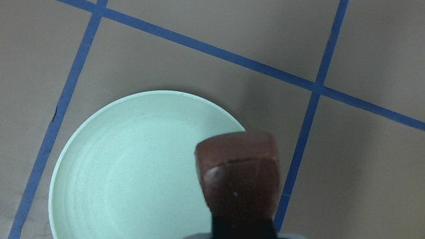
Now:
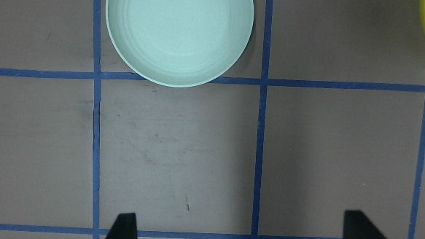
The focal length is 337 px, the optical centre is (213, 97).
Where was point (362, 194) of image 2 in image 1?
out of view
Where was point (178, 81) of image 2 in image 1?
out of view
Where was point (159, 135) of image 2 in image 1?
out of view
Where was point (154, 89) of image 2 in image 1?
out of view
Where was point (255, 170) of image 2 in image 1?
out of view
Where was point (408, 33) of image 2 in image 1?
out of view
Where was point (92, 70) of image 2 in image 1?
[5, 237]
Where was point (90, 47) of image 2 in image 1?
[14, 203]
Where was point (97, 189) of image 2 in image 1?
out of view
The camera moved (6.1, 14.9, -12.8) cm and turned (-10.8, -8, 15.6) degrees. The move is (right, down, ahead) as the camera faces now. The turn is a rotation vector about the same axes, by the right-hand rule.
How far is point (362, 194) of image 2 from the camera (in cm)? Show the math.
In image 1: out of view, so can't triangulate
Estimated depth ≈ 51.0 cm
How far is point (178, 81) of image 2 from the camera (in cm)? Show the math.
In image 1: out of view, so can't triangulate
Estimated depth ≈ 47.2 cm
